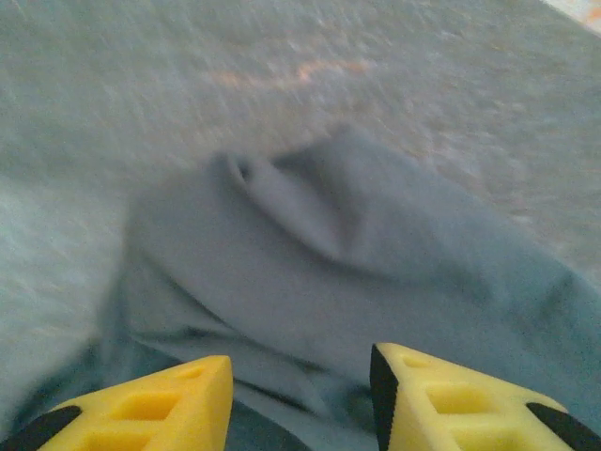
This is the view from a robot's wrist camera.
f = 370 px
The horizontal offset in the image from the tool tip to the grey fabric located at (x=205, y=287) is 6.6 cm to the left.
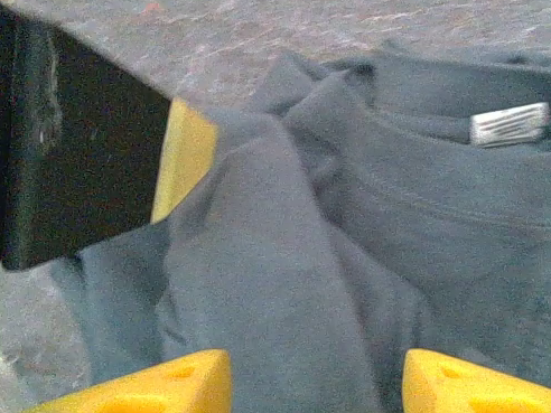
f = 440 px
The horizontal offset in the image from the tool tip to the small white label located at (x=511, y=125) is 7.5 cm to the right.
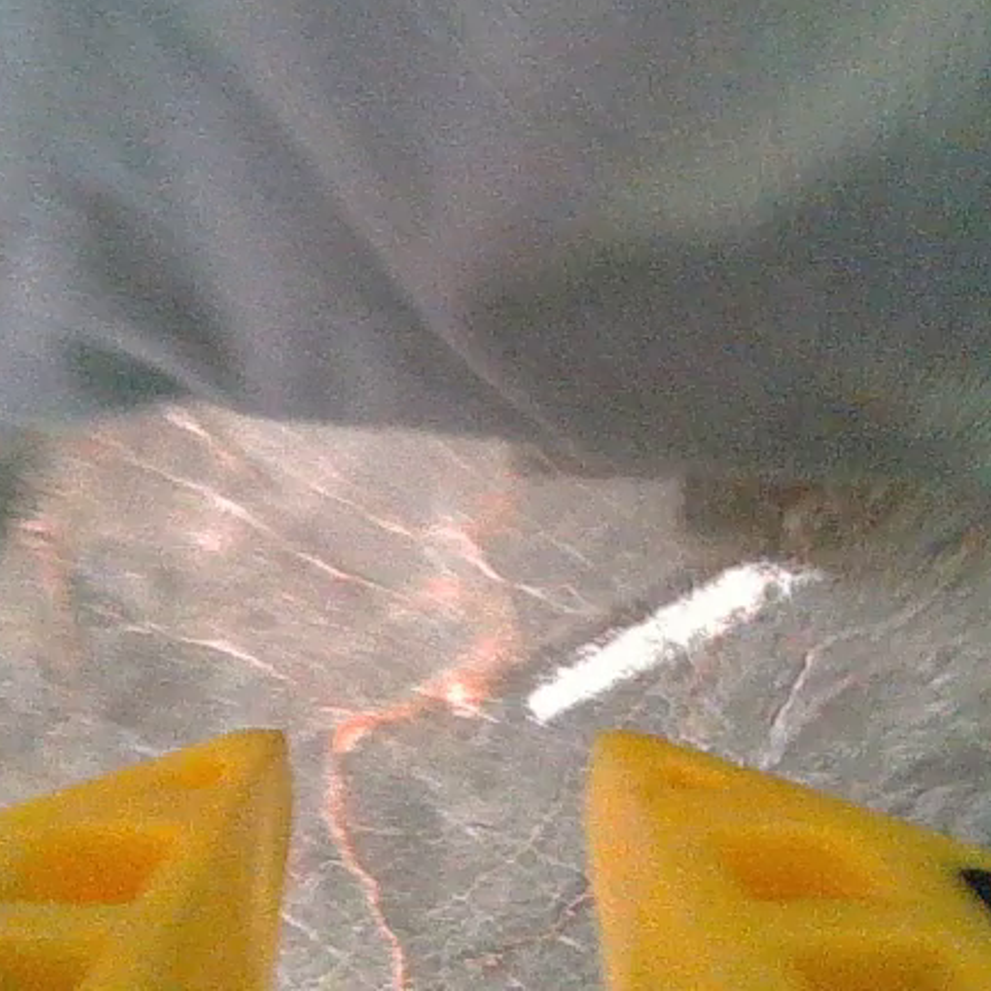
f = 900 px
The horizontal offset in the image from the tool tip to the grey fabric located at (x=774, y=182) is 3.3 cm to the right.
